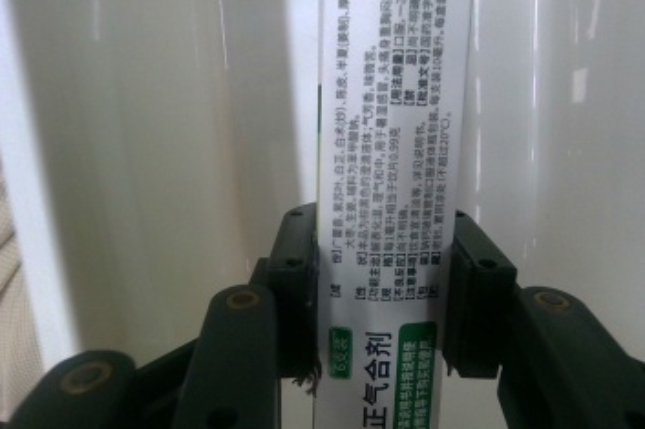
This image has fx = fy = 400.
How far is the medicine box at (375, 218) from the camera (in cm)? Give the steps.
True size ≈ 2.8 cm
Edges: (316, 217), (453, 220)
Size in pixels = sqrt((453 - 316)^2 + (220 - 217)^2) = 137 px
Depth = focal length * true size / size in pixels = 400 * 2.8 / 137 = 8.2 cm
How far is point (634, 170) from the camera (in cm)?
20.9
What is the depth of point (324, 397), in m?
0.087
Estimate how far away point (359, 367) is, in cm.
8.6
